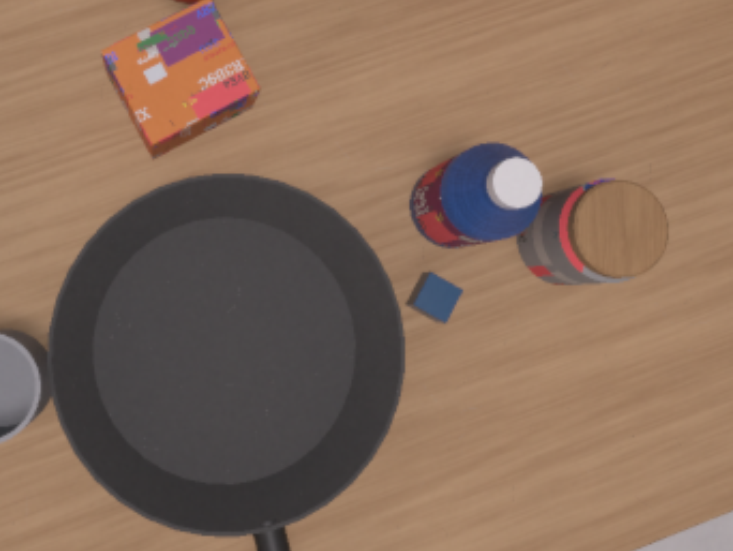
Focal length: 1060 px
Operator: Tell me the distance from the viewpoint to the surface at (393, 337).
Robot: Maybe 740 millimetres.
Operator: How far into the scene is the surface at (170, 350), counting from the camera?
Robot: The surface at (170, 350) sits about 746 millimetres away.
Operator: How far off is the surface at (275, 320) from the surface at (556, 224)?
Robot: Looks like 206 millimetres.
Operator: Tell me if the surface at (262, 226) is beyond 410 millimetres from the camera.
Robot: Yes
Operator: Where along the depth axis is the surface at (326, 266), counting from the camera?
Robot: I'd estimate 768 millimetres.
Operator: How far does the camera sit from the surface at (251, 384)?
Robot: I'd estimate 756 millimetres.
